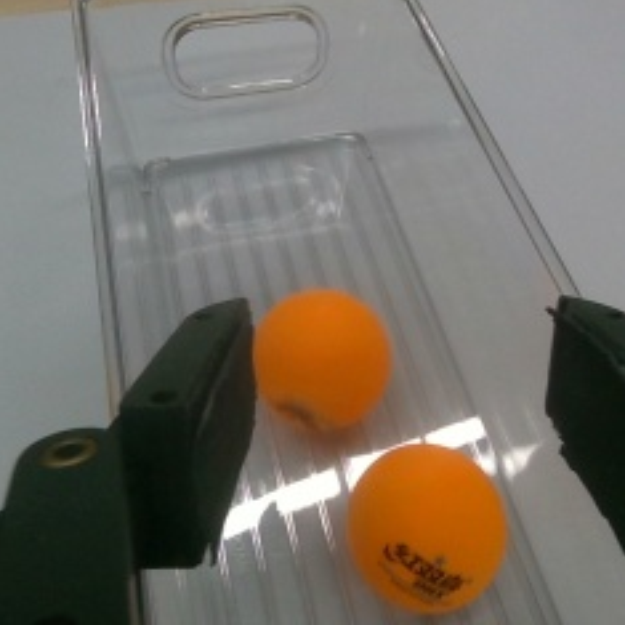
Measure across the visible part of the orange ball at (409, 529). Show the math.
Physical size ≈ 3.8 cm
Edges: (349, 529), (506, 529)
Size in pixels = 506 - 349 = 157 px
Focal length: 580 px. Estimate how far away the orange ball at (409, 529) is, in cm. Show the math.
Depth = focal length · physical size / size in pixels = 580 · 3.8 / 157 = 14.0 cm
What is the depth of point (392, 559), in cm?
13.5
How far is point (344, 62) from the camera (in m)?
0.265
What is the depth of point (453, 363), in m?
0.197
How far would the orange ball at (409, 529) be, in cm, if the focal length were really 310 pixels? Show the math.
Depth = focal length · physical size / size in pixels = 310 · 3.8 / 157 = 7.5 cm
